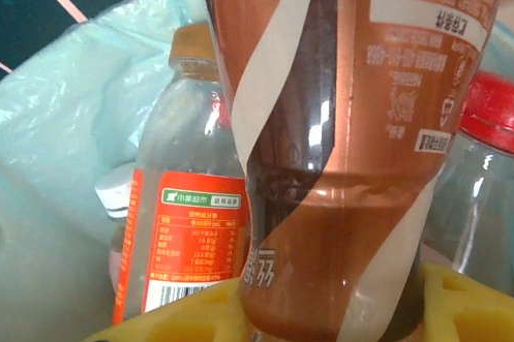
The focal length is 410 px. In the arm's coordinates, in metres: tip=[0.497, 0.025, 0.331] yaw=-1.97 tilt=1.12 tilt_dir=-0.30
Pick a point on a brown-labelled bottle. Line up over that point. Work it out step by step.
Brown-labelled bottle: pixel (351, 99)
Going straight down, the gripper lands at: (328, 295)
Offset right in the image ~ 0.014 m
Offset up in the image ~ 0.013 m
Image right, in the arm's axes = (cos(yaw), sin(yaw)) = (cos(-1.97), sin(-1.97)) = (-0.389, -0.921)
Image up, in the arm's axes = (-sin(yaw), cos(yaw)) = (0.921, -0.389)
Move = offset right * image right + offset up * image up = 0.014 * (-0.389, -0.921) + 0.013 * (0.921, -0.389) = (0.007, -0.018) m
Target = tip + move = (0.497, 0.025) + (0.007, -0.018) = (0.504, 0.007) m
Distance to move = sqrt(0.007**2 + (-0.018)**2) = 0.019 m
Lined up before moving (within 0.02 m)? 0.019 < 0.02, so yes
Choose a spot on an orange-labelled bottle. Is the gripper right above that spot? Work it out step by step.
Orange-labelled bottle: pixel (185, 213)
Going straight down, the gripper lands at: (328, 295)
Offset right in the image ~ -0.074 m
Offset up in the image ~ 0.057 m
Image right, in the arm's axes = (cos(yaw), sin(yaw)) = (cos(-1.97), sin(-1.97)) = (-0.389, -0.921)
Image up, in the arm's axes = (-sin(yaw), cos(yaw)) = (0.921, -0.389)
Move = offset right * image right + offset up * image up = -0.074 * (-0.389, -0.921) + 0.057 * (0.921, -0.389) = (0.081, 0.046) m
Target = tip + move = (0.497, 0.025) + (0.081, 0.046) = (0.578, 0.071) m
Distance to move = sqrt(0.081**2 + 0.046**2) = 0.093 m
Lined up (within 0.02 m)? 0.093 >= 0.02, so no
